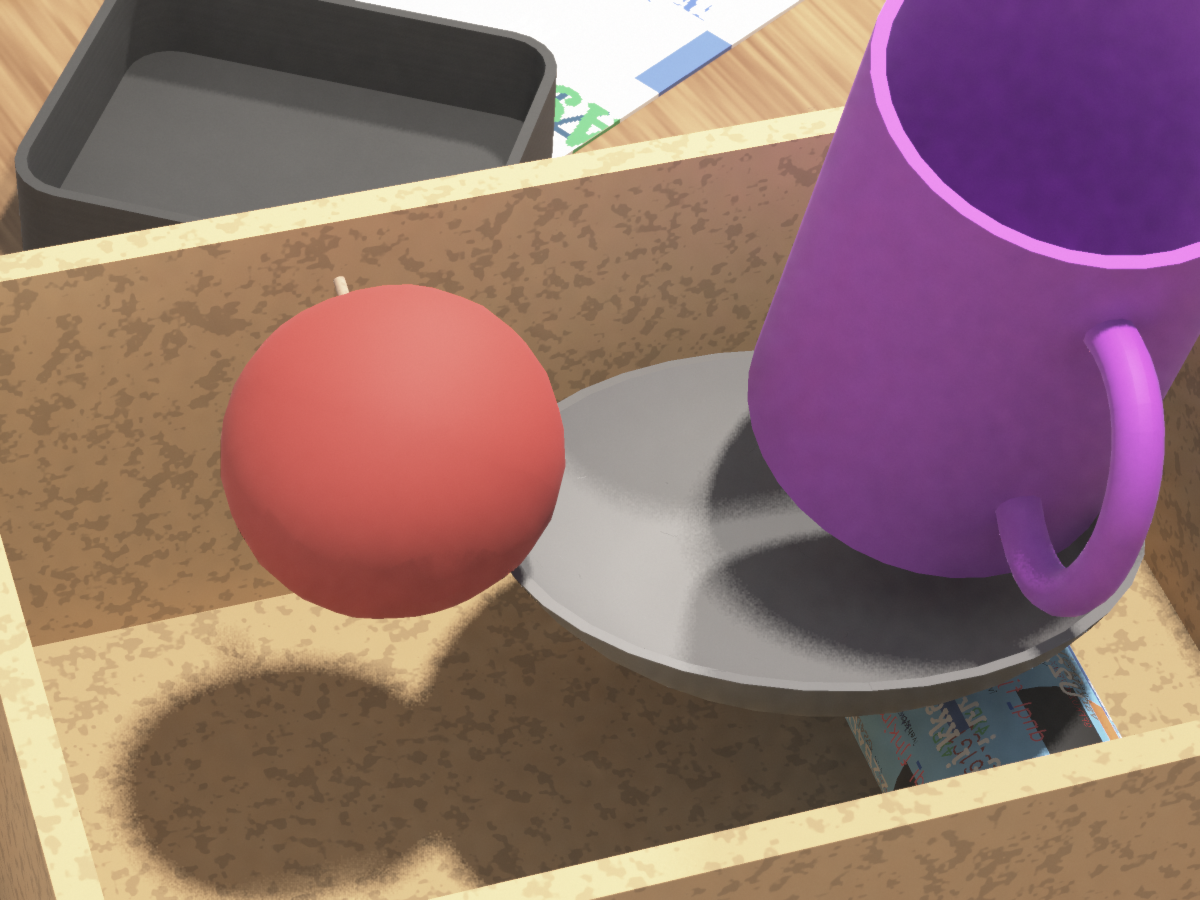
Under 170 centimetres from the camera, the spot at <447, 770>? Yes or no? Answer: yes
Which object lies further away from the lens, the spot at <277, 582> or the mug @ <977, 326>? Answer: It's the spot at <277, 582>.
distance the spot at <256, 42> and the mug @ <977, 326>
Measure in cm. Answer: It's about 35.9 centimetres.
